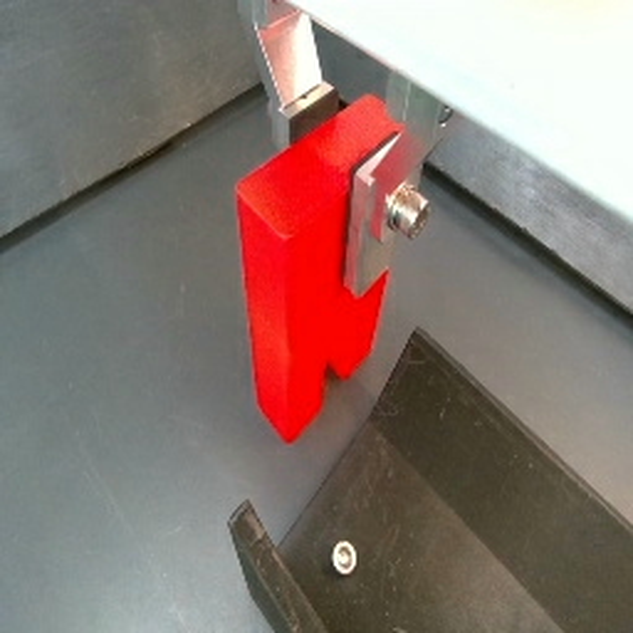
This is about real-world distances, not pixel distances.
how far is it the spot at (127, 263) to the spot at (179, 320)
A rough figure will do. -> 0.05 m
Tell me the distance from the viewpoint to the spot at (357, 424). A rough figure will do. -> 0.19 m
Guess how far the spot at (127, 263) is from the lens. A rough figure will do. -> 0.23 m
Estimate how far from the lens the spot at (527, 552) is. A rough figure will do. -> 0.15 m
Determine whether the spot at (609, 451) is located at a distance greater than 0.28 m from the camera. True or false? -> False
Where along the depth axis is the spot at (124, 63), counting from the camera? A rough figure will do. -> 0.26 m
